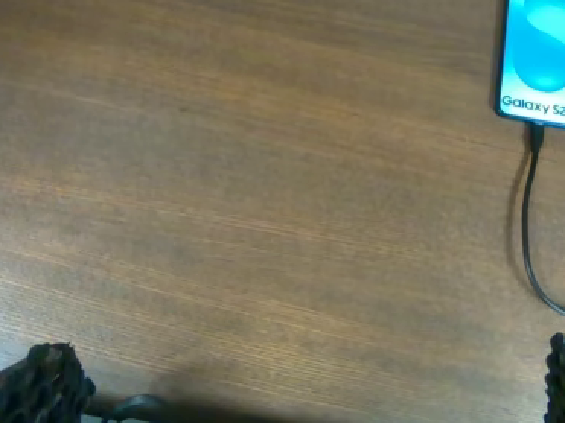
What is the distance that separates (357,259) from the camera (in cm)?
38.1

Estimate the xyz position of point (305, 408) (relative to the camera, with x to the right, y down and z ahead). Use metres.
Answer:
(0.017, 0.143, 0.362)

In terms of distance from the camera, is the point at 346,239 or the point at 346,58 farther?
the point at 346,58

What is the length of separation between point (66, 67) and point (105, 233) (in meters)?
0.14

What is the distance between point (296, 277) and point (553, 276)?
20.6 cm

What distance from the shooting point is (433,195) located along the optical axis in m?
0.39

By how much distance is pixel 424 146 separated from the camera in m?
0.40

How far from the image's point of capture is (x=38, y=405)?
8.5 centimetres

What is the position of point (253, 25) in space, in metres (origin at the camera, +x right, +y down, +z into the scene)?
(-0.024, -0.157, 0.414)

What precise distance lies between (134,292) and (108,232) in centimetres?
5.0

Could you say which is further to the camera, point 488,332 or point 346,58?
point 346,58

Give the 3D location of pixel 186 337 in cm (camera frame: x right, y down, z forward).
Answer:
(-6.9, 9.1, 36.9)

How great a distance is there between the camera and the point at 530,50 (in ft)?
1.33

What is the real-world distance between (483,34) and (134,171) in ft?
1.04

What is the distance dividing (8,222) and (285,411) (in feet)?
0.81

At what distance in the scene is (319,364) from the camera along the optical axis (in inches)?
14.44

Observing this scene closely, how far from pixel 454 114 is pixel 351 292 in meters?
0.17

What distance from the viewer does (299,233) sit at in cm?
38.3

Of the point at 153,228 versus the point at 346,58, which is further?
the point at 346,58

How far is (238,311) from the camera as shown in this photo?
0.37 m

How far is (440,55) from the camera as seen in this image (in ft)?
1.35
